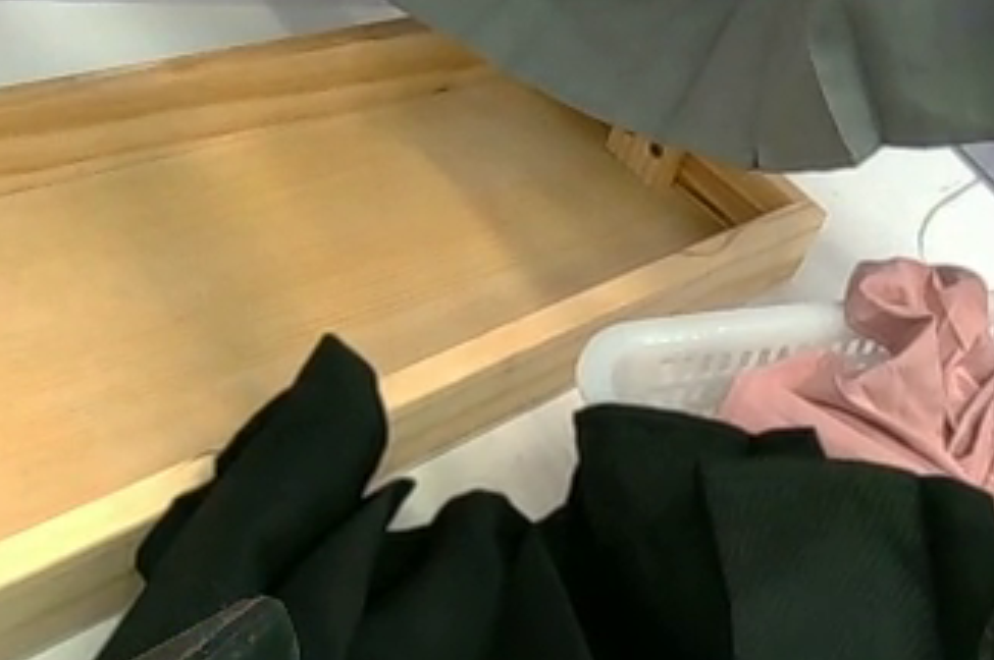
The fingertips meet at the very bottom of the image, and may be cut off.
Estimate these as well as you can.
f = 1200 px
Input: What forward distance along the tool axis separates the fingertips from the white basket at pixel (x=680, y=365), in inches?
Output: Roughly 11.1 inches.
